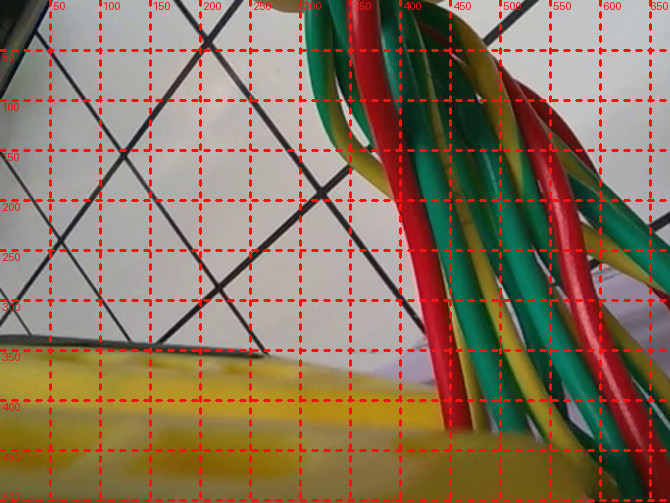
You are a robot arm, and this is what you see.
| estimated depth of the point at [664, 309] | 25 cm |
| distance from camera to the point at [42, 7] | 38 cm |
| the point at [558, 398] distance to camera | 7 cm |
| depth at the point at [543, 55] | 25 cm |
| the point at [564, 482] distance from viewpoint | 5 cm |
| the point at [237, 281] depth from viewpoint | 37 cm |
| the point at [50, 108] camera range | 41 cm |
